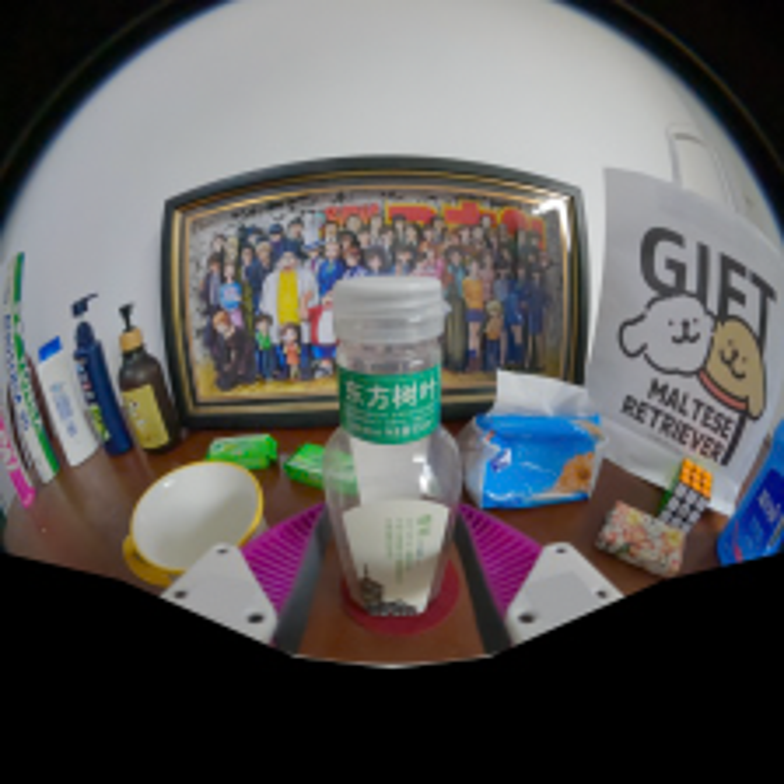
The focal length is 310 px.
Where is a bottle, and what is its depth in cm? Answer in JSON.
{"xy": [393, 477], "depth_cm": 10.8}
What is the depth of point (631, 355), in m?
0.257
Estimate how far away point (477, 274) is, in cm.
35.7
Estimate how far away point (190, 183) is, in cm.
30.6
